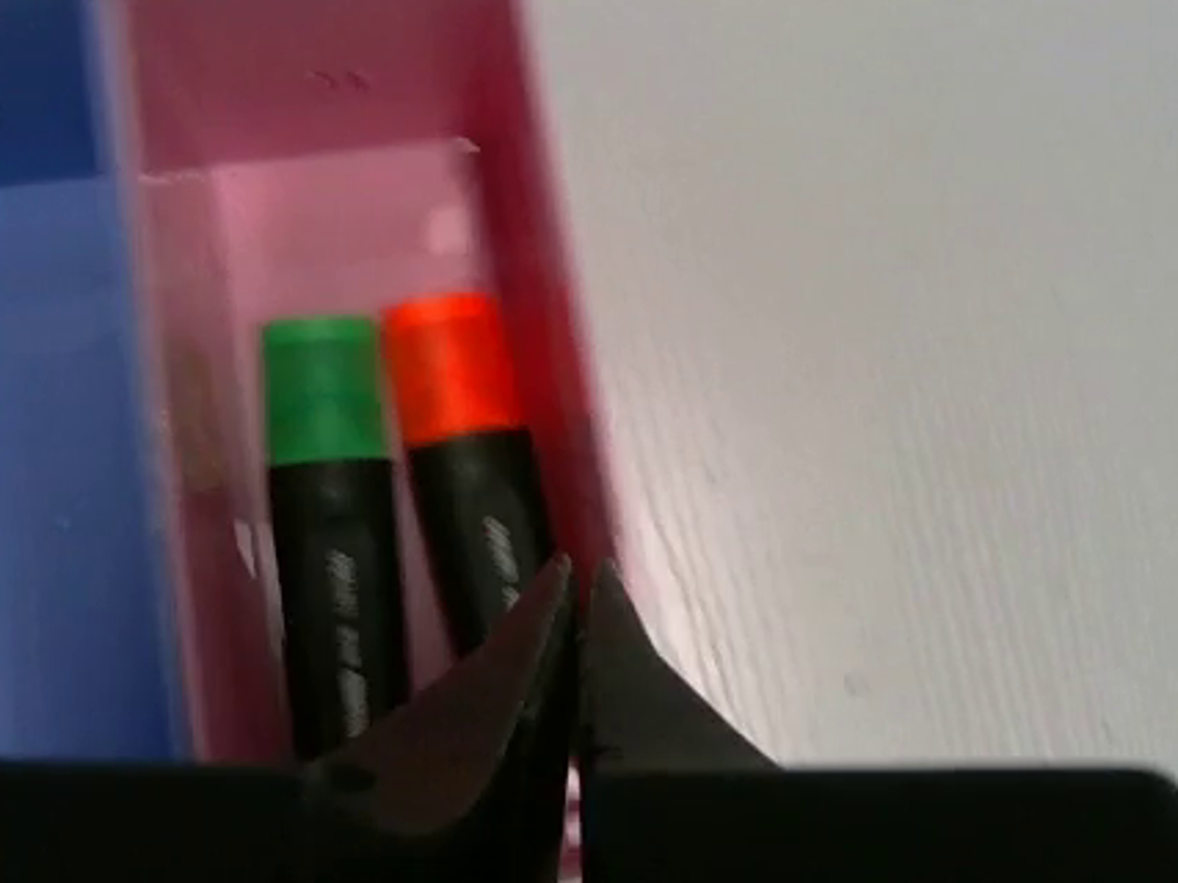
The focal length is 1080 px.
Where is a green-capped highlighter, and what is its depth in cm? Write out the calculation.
Position in the image: (332, 503)
Edge pixels: (273, 540), (396, 529)
Span in the image = √((396 − 273)² + (540 − 529)²) = 123 px
Real span ≈ 2.4 cm
Depth = focal length × real span / span in the image = 1080 × 2.4 / 123 = 21.1 cm
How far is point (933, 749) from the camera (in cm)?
25.7
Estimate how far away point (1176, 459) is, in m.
0.28
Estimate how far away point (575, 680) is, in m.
0.11
